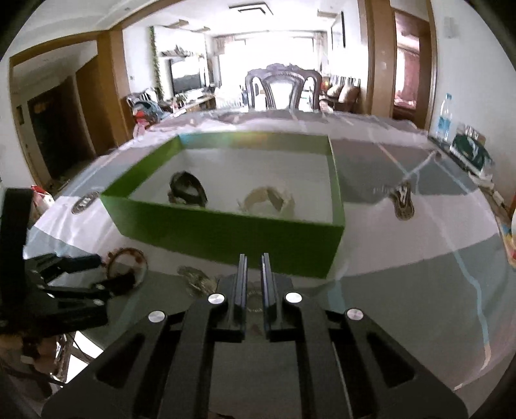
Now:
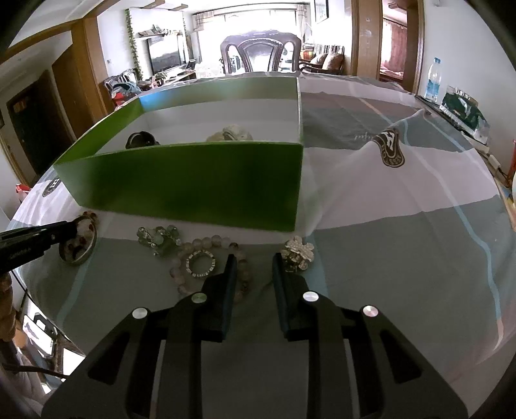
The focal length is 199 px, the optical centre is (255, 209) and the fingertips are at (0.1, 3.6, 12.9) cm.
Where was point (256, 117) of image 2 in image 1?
[290, 168]
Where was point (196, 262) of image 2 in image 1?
[248, 301]
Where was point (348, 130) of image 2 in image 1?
[368, 183]
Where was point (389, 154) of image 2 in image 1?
[401, 207]
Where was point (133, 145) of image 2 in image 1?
[177, 185]
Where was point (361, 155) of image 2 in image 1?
[377, 210]
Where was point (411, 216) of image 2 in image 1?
[414, 263]
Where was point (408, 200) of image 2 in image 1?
[414, 249]
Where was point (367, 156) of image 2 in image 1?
[383, 210]
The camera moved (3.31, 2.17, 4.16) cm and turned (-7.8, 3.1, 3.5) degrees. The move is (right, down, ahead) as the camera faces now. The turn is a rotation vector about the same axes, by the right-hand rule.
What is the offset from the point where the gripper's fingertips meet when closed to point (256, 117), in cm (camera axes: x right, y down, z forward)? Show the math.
In image 1: (290, 168)
Lens distortion: small
Without the rotation = (290, 168) rotated by (7.8, -3.1, -3.5) degrees = (277, 137)
Disparity in x = 277 - 256 = 21 px
Pixels from centre = 277 - 255 = 22 px
Depth = (focal length × move right - pixels from centre × move ahead) / disparity = (199 × 3.31 - 22 × 4.16) / 21 = (658.69 - 91.52) / 21 = 567.17 / 21 = 27.0 cm
Right of the camera ≈ 0.2 cm
Down from the camera ≈ -13.5 cm
Offset = (right, down, depth) - fingertips = (0.2, -13.5, 27.0) - (0.1, 3.6, 12.9) = (0.1, -17.1, 14.1) cm
Between the fingers? no
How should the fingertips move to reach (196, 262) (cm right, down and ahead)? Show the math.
In image 1: (248, 301)
Lens distortion: too large to triangulate
Estimated depth ≈ 13.6 cm
Right of the camera ≈ -4.2 cm
Down from the camera ≈ 3.8 cm
Offset = (right, down, depth) - fingertips = (-4.2, 3.8, 13.6) - (0.1, 3.6, 12.9) = (-4.3, 0.2, 0.7) cm
Between the fingers? maybe
